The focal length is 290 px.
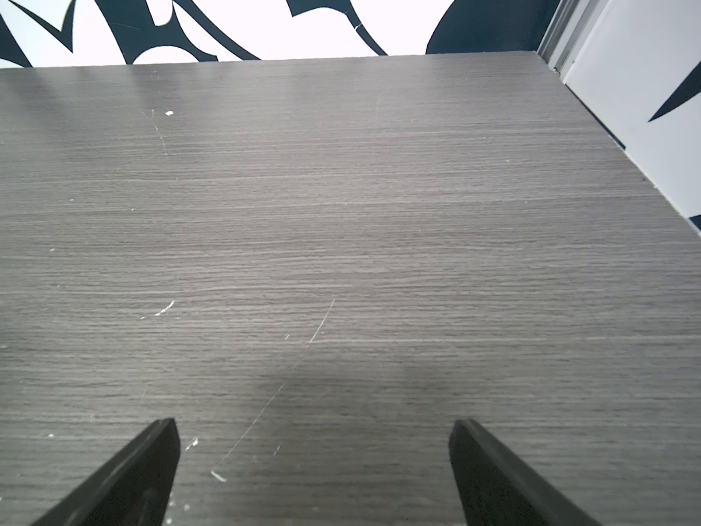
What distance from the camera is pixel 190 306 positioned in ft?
0.54

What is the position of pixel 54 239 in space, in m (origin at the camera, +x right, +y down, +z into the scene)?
(-0.211, -0.016, 0.190)

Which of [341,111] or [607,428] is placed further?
[341,111]

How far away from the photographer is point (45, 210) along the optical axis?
20.6 cm

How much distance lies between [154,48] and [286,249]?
368 millimetres

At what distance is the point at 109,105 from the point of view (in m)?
0.30

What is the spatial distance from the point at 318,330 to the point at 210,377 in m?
0.06

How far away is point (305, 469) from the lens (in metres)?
0.13

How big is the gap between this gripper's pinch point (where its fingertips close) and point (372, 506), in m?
0.05

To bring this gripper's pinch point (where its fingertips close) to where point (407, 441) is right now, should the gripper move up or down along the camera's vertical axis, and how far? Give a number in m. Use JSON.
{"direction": "down", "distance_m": 0.023}

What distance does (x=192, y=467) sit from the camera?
0.404 feet

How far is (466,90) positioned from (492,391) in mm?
293

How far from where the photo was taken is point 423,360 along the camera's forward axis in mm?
156

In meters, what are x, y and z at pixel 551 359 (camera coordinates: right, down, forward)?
(0.102, 0.046, 0.160)

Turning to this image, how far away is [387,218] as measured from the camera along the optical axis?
0.21 meters

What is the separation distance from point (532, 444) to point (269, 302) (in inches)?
5.58

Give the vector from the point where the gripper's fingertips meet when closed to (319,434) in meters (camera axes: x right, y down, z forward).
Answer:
(-0.006, 0.022, 0.039)

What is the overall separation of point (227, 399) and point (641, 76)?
1.471 feet

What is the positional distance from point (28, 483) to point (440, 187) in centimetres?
27.8

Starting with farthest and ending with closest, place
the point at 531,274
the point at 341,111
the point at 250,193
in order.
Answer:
the point at 341,111 → the point at 250,193 → the point at 531,274

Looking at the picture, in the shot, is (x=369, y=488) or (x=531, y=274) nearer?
(x=369, y=488)

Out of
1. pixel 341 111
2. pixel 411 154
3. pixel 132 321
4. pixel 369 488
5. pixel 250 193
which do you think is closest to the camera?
pixel 369 488

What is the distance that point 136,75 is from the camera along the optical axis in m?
0.35

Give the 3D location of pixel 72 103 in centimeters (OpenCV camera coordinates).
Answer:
(-31.7, -16.9, 30.6)

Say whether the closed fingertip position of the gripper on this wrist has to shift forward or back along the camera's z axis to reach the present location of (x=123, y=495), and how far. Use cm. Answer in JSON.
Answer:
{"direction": "back", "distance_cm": 3.5}

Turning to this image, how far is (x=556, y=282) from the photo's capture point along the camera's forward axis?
188 millimetres
